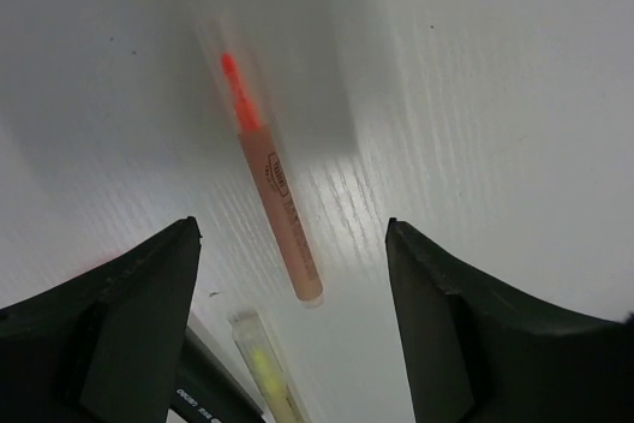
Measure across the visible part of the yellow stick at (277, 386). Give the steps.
Actual size ≈ 1.3 cm
Opposite edges: (262, 394), (289, 380)
Size in the image = sqrt((289 - 262)^2 + (394 - 380)^2) = 30 px
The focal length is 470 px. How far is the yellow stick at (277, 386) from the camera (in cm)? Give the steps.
Depth = focal length * actual size / size in the image = 470 * 1.3 / 30 = 20.4 cm
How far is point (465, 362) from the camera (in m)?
0.076
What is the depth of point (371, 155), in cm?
17.9
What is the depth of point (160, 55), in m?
0.154
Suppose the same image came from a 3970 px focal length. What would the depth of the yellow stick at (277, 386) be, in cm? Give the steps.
Depth = focal length * actual size / size in the image = 3970 * 1.3 / 30 = 172.0 cm
